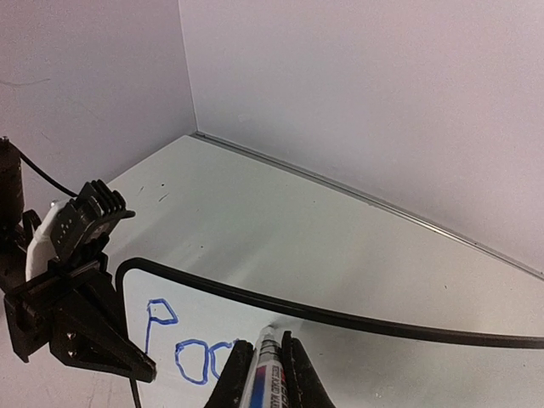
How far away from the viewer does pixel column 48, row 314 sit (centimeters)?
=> Approximately 14.7 centimeters
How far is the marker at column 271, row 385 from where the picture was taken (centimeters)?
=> Approximately 6.2 centimeters
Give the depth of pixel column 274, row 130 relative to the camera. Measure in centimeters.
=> Approximately 59.8 centimeters
